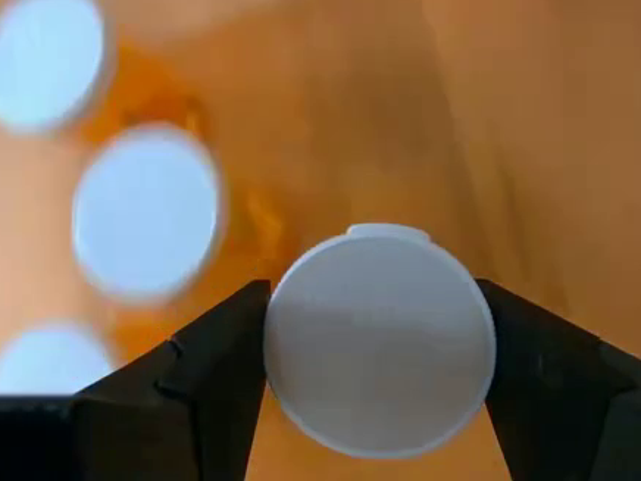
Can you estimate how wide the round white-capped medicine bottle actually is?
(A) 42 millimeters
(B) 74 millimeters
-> A
